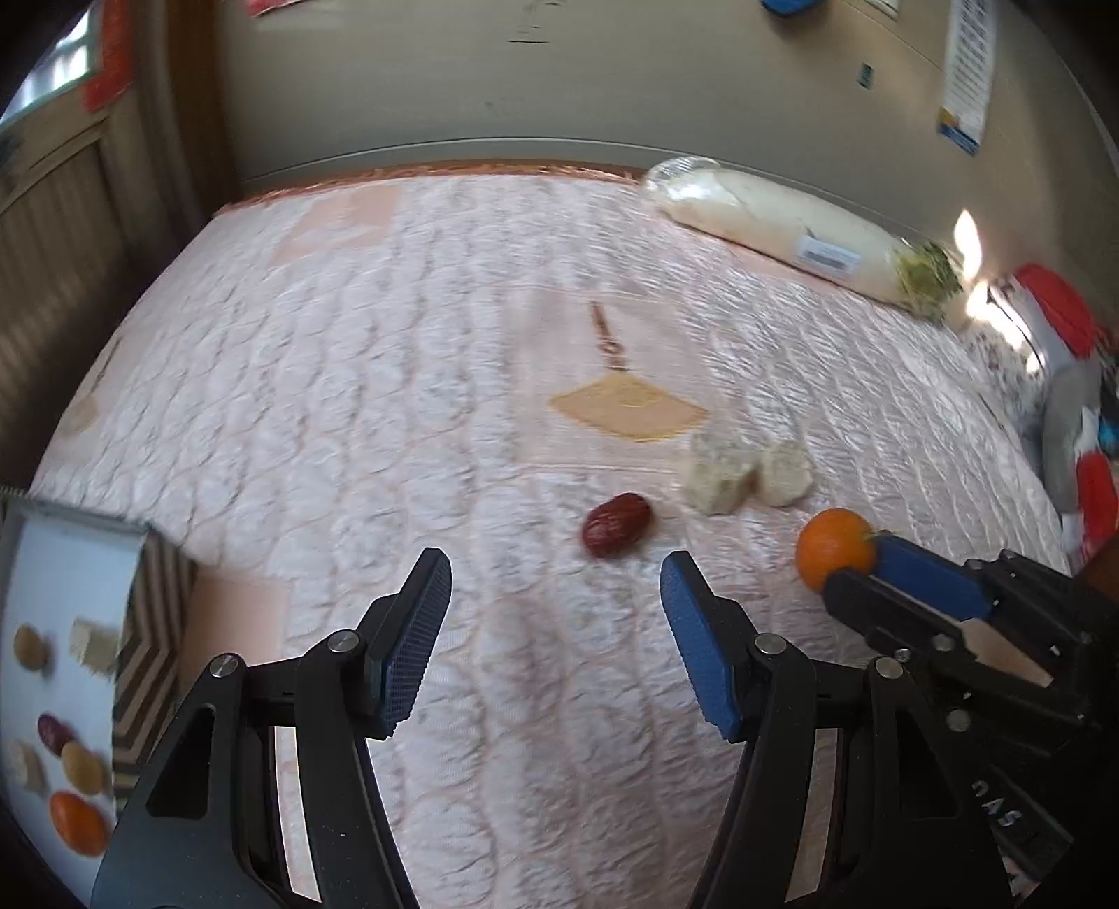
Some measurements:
- Estimate the distance that separates the red date at <617, 525> and the orange at <834, 547>. Measure in mm.
- 80 mm
- Longest side of the red date at <617, 525> — how long (mm)?
- 30 mm
- Range to the orange at <834, 547> (mm)?
- 126 mm
